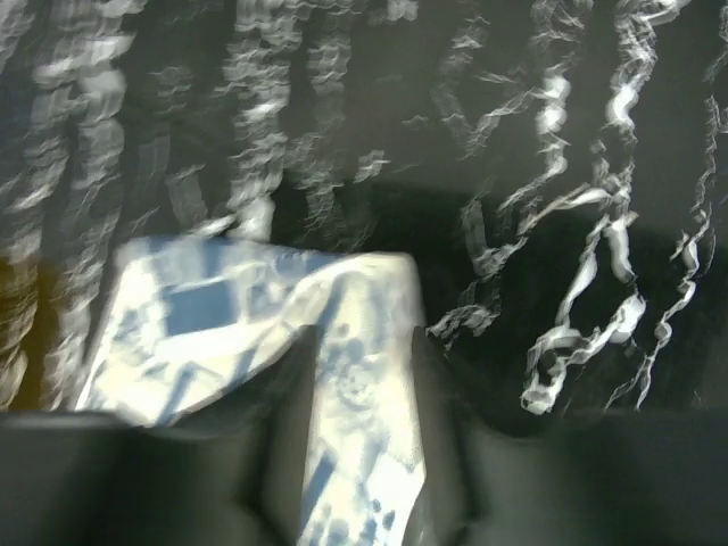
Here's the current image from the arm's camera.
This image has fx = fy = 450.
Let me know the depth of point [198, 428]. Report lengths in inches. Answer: That's 2.7 in.
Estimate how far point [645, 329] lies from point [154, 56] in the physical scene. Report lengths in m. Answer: I'd say 0.354 m.
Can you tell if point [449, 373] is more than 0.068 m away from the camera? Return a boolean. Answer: true
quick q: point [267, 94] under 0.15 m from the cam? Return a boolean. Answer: false
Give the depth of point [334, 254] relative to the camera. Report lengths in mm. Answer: Depth: 271 mm.
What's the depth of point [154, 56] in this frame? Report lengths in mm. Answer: I'd estimate 310 mm.
